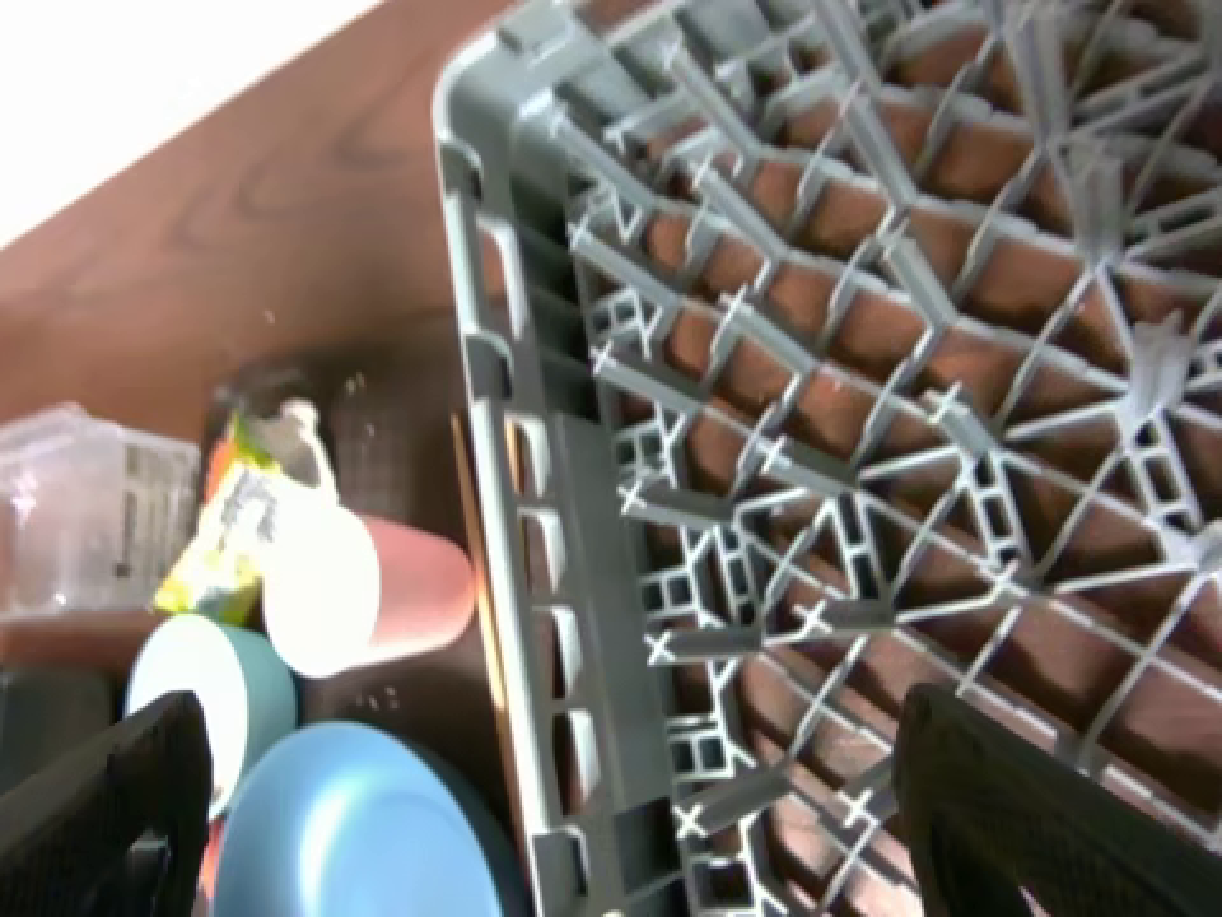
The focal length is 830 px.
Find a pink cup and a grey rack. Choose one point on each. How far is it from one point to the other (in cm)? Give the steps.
Pink cup: at (370, 582), depth ≈ 36.5 cm
Grey rack: at (658, 128), depth ≈ 40.3 cm
Gap across the image ≈ 25.2 cm
Depth gap = 40.3 - 36.5 = 3.8 cm
Distance = √(gap across the image² + depth gap²) = √(25.2² + 3.8²) = 25.5 cm
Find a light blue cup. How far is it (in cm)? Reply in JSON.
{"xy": [204, 658], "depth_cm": 50.0}
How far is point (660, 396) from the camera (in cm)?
33.9
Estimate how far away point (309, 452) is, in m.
0.503
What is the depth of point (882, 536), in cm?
31.5
